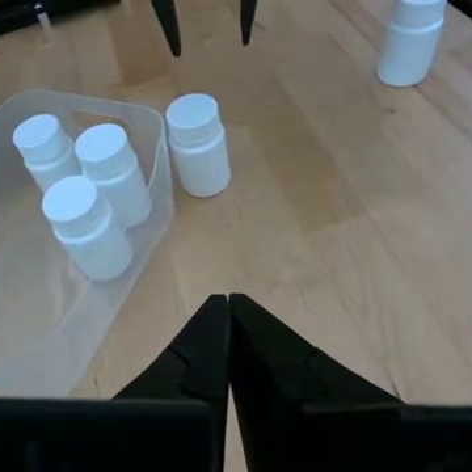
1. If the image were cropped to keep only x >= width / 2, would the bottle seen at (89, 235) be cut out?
yes
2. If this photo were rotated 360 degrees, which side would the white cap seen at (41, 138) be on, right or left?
left
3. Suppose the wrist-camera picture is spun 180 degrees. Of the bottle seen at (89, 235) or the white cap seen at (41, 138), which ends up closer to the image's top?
the bottle
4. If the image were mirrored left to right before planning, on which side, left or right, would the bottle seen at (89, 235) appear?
right
